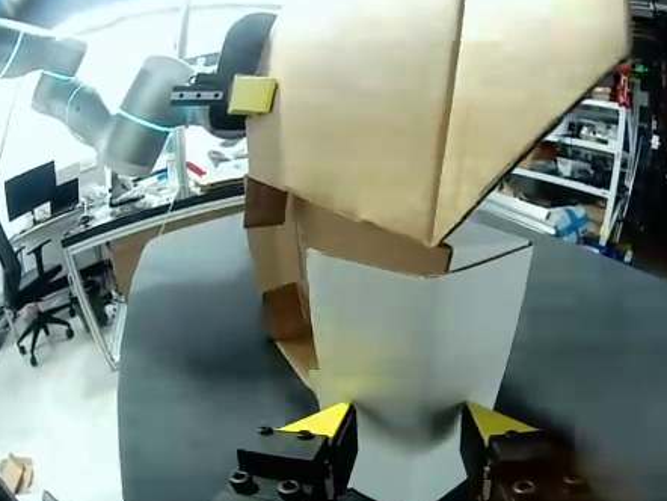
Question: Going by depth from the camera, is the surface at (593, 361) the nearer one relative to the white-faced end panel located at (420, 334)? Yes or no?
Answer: No.

